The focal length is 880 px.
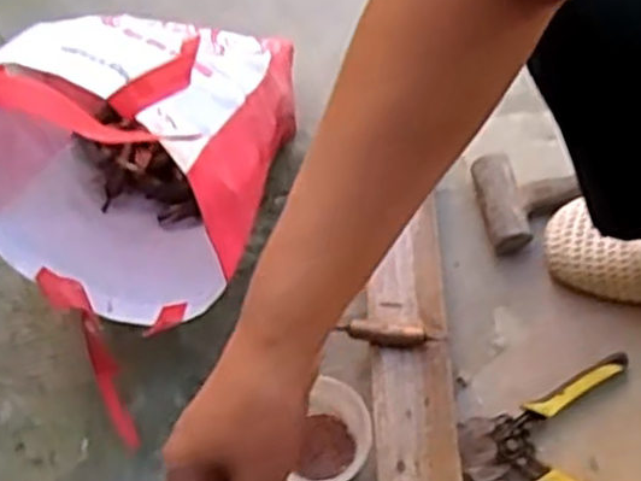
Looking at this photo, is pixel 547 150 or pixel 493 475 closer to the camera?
pixel 493 475

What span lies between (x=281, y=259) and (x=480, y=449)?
1.478ft

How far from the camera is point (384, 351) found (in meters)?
0.773

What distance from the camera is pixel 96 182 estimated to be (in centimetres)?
89.7

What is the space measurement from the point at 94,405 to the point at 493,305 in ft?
1.287

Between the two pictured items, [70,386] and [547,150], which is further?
[547,150]

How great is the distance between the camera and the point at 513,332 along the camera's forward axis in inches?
32.70

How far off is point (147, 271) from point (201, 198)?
0.129 m

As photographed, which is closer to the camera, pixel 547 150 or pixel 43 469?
pixel 43 469

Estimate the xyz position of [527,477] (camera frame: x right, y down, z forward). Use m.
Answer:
(0.183, 0.210, 0.772)

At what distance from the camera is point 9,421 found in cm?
82.3

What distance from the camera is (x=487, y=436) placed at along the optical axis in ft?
2.598

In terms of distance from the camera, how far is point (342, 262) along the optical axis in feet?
1.351

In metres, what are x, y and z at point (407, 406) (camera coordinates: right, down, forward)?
(0.076, 0.146, 0.763)

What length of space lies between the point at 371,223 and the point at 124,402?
47.3 centimetres

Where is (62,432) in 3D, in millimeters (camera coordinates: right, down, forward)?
(-244, 181, 824)

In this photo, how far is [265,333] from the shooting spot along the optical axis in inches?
15.89

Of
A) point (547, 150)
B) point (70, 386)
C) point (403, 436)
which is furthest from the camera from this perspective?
point (547, 150)

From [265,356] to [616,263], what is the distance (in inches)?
20.06

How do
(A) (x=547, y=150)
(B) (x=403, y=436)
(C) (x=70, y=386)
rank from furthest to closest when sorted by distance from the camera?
(A) (x=547, y=150)
(C) (x=70, y=386)
(B) (x=403, y=436)

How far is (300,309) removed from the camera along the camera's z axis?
0.407 m

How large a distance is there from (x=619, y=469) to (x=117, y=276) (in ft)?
1.565

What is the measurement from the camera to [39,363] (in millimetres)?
842
